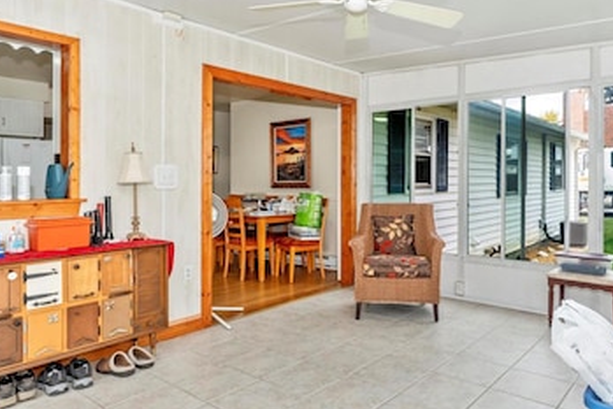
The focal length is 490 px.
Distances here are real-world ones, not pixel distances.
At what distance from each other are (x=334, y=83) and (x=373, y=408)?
3.72m

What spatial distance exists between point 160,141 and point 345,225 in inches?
102

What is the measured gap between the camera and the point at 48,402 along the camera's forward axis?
9.71 feet

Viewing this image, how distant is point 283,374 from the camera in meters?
3.24

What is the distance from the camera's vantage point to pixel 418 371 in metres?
3.21

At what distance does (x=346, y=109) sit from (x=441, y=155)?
125 cm

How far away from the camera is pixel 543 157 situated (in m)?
4.60

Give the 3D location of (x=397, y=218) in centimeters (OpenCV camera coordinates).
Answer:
(92, 13, 478)

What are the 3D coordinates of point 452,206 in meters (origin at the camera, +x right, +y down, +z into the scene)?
(1.70, 0.02, 5.52)

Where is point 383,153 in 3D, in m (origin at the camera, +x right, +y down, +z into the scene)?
(0.95, -0.62, 5.82)

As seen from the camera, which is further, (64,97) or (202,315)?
(202,315)

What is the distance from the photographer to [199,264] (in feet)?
14.0

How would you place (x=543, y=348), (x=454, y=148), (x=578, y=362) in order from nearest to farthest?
1. (x=578, y=362)
2. (x=543, y=348)
3. (x=454, y=148)

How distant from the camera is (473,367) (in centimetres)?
324

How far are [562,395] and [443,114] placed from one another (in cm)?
354

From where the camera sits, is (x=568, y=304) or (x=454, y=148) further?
(x=454, y=148)

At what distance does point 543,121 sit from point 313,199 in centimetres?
284

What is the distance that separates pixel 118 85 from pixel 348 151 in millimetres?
2784

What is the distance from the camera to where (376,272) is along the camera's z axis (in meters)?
4.35

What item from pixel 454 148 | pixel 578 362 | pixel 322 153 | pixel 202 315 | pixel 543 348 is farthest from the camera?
pixel 322 153

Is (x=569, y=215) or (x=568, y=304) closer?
(x=568, y=304)

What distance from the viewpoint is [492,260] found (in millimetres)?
4847

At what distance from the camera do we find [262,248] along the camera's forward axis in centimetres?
596
